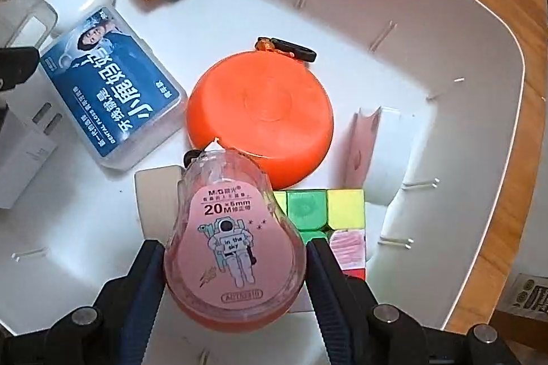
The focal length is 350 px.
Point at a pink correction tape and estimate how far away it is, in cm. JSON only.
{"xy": [236, 257], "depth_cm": 10.4}
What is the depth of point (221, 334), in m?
0.183
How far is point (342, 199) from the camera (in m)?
0.145
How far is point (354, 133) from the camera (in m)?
0.197
